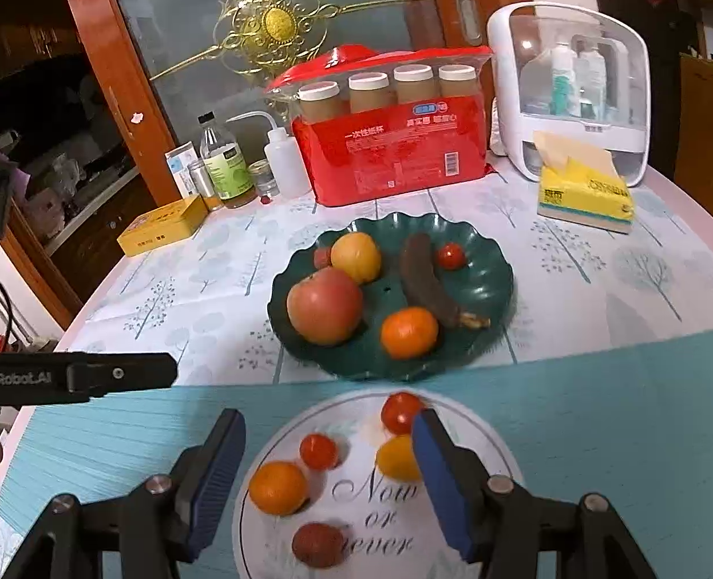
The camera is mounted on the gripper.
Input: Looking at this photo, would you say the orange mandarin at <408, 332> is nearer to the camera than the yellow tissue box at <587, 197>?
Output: yes
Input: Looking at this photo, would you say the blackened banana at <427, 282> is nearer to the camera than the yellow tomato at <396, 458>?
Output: no
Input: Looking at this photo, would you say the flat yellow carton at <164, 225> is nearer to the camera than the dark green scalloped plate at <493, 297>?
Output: no
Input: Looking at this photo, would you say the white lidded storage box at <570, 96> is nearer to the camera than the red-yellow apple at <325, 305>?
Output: no
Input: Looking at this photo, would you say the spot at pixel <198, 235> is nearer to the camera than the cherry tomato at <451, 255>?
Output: no
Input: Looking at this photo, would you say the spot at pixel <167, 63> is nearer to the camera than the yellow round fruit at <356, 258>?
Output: no
